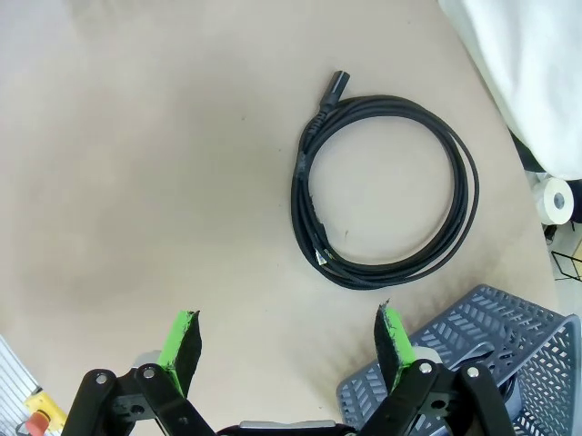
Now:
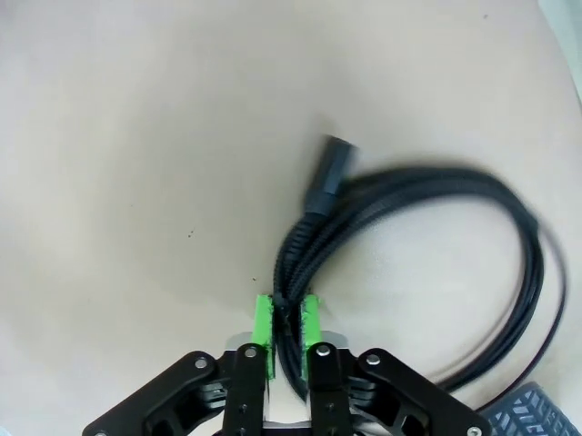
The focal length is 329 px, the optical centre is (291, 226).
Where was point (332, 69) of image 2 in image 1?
[334, 45]
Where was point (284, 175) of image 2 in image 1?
[307, 93]
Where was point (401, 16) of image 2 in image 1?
[369, 23]
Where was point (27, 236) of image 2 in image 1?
[129, 120]
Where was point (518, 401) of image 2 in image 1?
[476, 294]
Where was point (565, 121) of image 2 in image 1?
[471, 82]
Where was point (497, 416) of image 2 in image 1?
[463, 308]
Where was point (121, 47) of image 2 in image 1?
[225, 19]
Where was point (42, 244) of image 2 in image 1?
[141, 125]
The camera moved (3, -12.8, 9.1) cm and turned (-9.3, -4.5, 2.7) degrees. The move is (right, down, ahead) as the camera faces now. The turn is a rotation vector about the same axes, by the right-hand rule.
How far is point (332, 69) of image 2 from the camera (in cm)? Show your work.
Same point in image 1: (334, 45)
Lens distortion: too large to triangulate
Estimated depth ≈ 12.7 cm
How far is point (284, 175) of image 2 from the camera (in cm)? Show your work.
Same point in image 1: (307, 93)
Lens distortion: too large to triangulate
Estimated depth ≈ 14.2 cm
